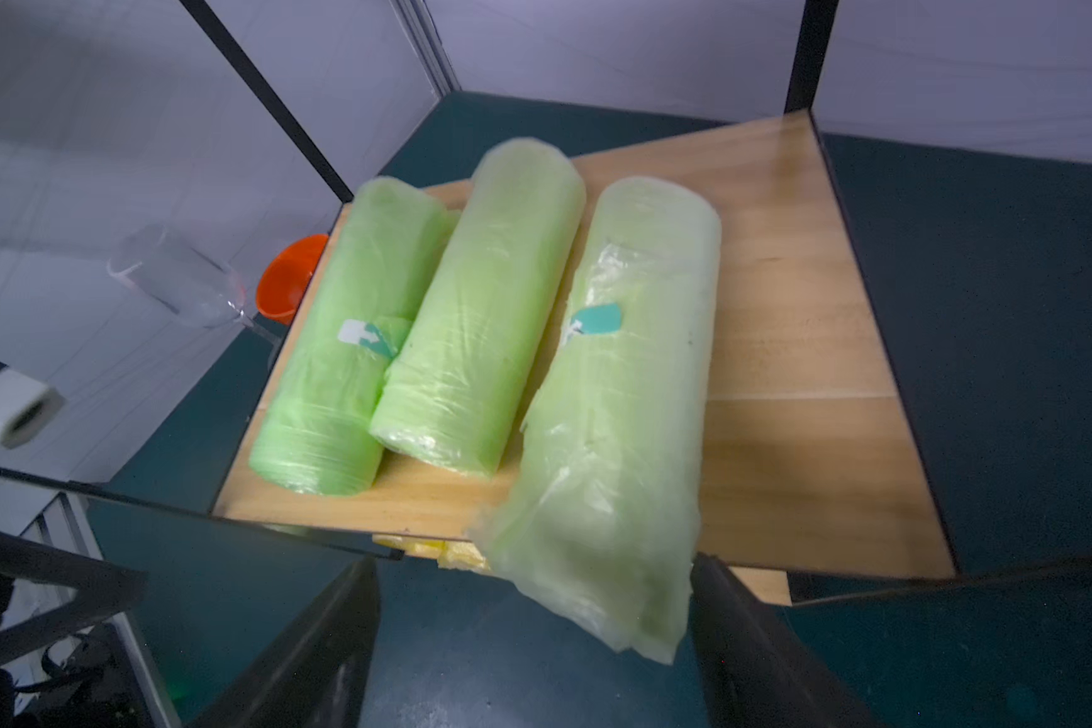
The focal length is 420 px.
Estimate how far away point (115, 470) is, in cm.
55.1
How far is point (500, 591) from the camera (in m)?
0.315
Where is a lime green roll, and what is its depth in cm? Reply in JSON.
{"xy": [590, 536], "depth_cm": 11.4}
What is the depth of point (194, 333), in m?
0.570
